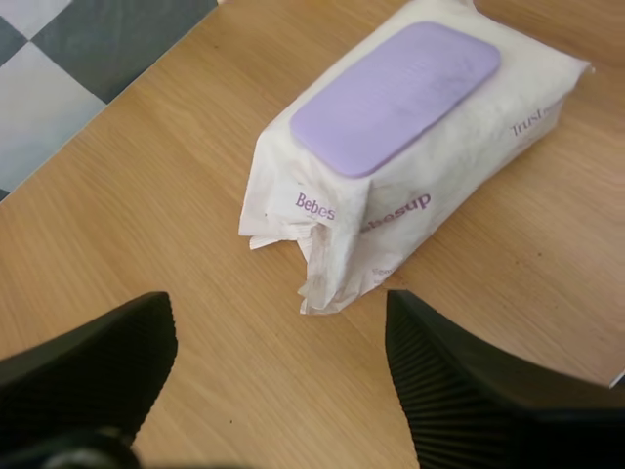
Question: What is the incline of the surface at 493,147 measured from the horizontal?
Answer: 68 degrees

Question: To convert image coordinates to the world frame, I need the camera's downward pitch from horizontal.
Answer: 65 degrees

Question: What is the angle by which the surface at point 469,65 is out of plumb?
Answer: 82 degrees

